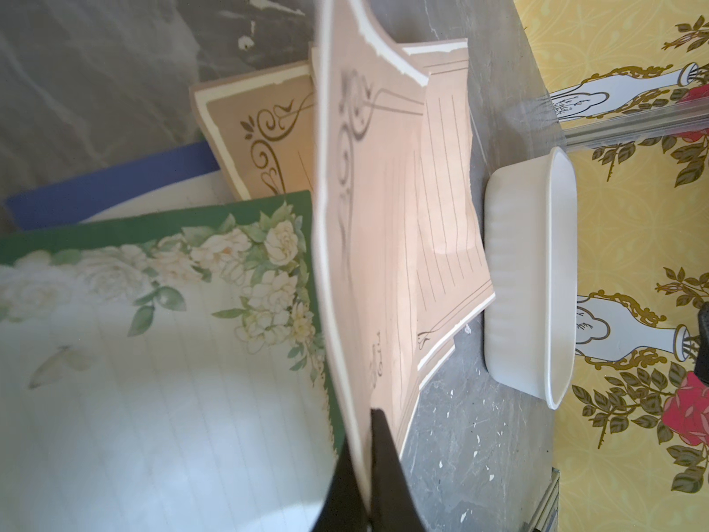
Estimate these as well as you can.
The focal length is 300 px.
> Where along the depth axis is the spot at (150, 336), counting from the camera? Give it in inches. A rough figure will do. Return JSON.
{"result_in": 4}
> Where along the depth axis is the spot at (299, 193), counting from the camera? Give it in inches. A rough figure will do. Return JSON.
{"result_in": 5}
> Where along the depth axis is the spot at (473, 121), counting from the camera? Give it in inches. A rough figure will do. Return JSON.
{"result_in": 11}
